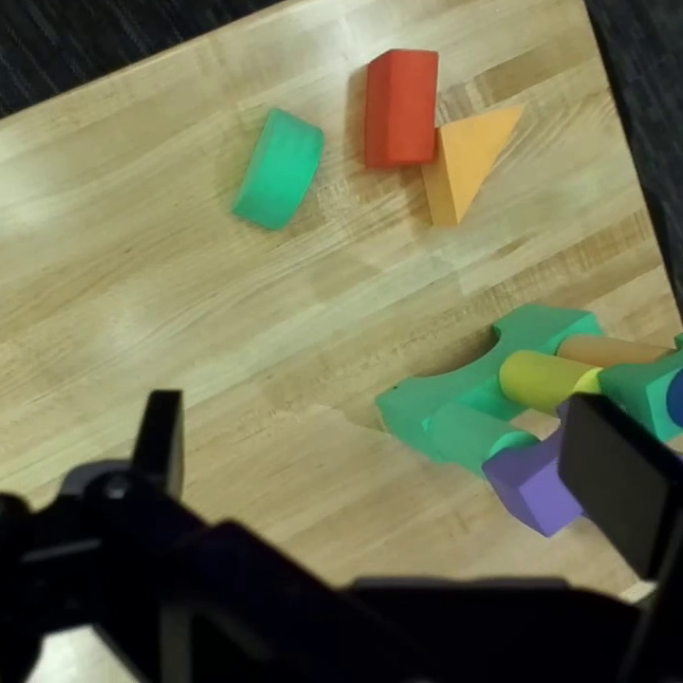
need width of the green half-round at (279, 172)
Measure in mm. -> Around 43 mm across.
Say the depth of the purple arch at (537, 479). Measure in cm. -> Looks like 37.1 cm.
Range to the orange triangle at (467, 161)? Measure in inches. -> Roughly 19.6 in from the viewpoint.
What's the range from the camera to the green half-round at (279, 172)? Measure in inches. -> Somewhere near 18.3 in.
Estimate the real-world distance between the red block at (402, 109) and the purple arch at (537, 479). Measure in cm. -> 26.1 cm or so.
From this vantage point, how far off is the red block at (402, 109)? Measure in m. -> I'd say 0.479 m.
